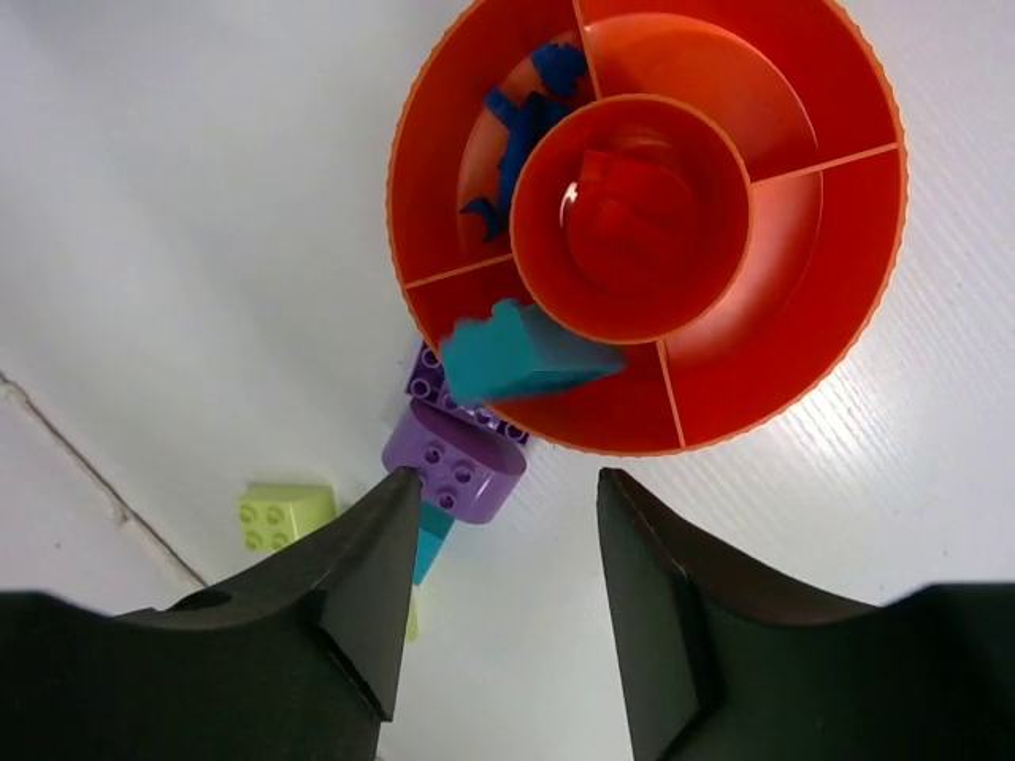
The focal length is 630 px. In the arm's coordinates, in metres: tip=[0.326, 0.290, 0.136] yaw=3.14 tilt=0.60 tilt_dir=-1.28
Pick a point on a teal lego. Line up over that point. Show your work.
Teal lego: pixel (516, 355)
Going straight down, the gripper lands at: (547, 394)
Gap right in the picture ≈ -0.005 m
Gap up in the picture ≈ 0.021 m
Picture right, in the arm's axes = (cos(yaw), sin(yaw)) = (cos(3.14), sin(3.14)) = (-1.000, 0.002)
Picture up, in the arm's axes = (-sin(yaw), cos(yaw)) = (-0.002, -1.000)
Move = gap right * picture right + gap up * picture up = -0.005 * (-1.000, 0.002) + 0.021 * (-0.002, -1.000) = (0.005, -0.021) m
Target = tip + move = (0.326, 0.290) + (0.005, -0.021) = (0.331, 0.269) m
Distance to move = sqrt(0.005^2 + (-0.021)^2) = 0.022 m
Lined up before moving (within 0.02 m)? 0.022 >= 0.02, so no
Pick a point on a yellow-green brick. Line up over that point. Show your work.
Yellow-green brick: pixel (279, 514)
Going straight down, the gripper lands at: (547, 394)
Gap right in the picture ≈ -0.149 m
Gap up in the picture ≈ -0.091 m
Picture right, in the arm's axes = (cos(yaw), sin(yaw)) = (cos(3.14), sin(3.14)) = (-1.000, 0.002)
Picture up, in the arm's axes = (-sin(yaw), cos(yaw)) = (-0.002, -1.000)
Move = gap right * picture right + gap up * picture up = -0.149 * (-1.000, 0.002) + (-0.091) * (-0.002, -1.000) = (0.149, 0.091) m
Target = tip + move = (0.326, 0.290) + (0.149, 0.091) = (0.475, 0.381) m
Distance to move = sqrt(0.149^2 + 0.091^2) = 0.175 m
Lined up before moving (within 0.02 m)? 0.175 >= 0.02, so no
